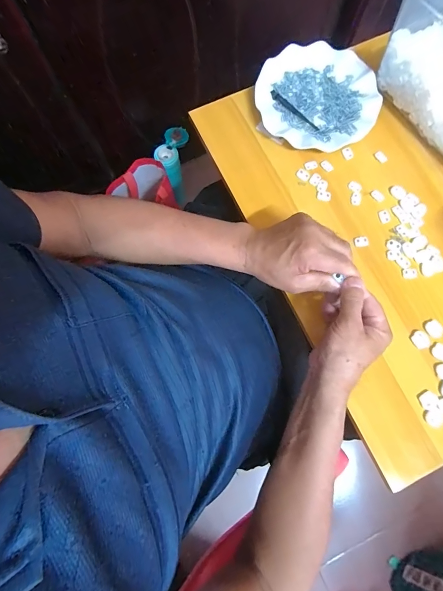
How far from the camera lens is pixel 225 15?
2.049 ft

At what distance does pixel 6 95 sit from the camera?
0.55 m

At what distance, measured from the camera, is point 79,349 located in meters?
0.23

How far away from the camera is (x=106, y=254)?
0.40m

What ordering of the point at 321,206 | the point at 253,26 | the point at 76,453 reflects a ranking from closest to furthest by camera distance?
the point at 76,453 → the point at 321,206 → the point at 253,26

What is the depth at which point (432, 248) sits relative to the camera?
44.1 cm

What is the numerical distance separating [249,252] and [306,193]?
0.539ft

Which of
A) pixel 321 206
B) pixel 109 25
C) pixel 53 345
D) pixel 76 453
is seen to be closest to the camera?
pixel 76 453

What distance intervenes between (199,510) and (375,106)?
0.58 metres

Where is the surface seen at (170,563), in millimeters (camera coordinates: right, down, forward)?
(-36, 191, 224)

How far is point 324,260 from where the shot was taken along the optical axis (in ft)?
1.11

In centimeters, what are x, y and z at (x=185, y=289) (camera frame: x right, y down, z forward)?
(-4.2, -0.7, 36.8)

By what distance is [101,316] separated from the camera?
0.849 ft

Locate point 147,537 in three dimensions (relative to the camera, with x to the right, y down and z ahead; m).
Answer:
(-0.049, 0.161, 0.209)

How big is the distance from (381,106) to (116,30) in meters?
0.50

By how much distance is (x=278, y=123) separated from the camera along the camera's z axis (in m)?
0.47

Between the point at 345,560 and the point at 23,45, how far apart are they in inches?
50.15

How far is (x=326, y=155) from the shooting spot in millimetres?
470

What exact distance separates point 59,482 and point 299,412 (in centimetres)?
25.3

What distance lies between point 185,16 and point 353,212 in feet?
1.66

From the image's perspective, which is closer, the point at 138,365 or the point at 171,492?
the point at 171,492

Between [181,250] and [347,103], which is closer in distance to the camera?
[181,250]

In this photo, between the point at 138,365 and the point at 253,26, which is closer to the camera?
the point at 138,365
